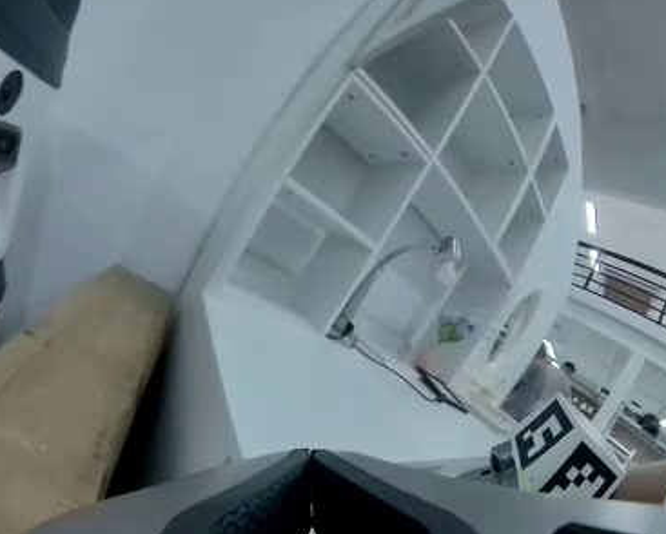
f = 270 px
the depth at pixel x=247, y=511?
About 55 mm from the camera.

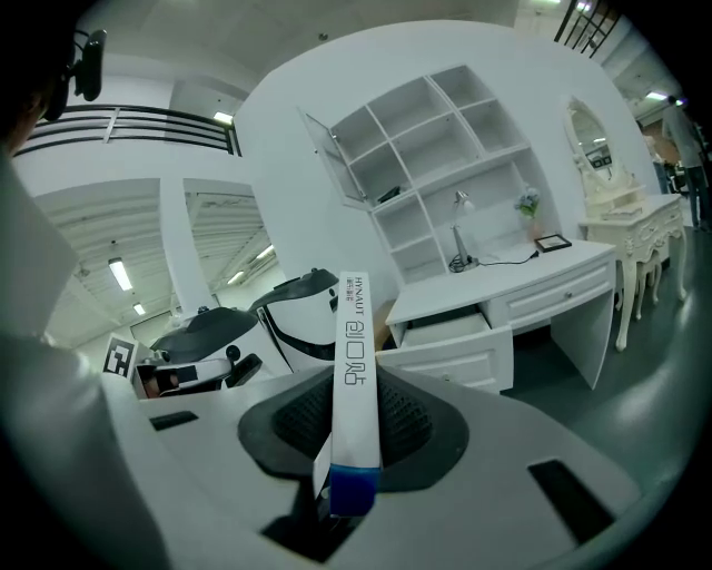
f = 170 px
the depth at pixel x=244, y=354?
About 490 mm from the camera.

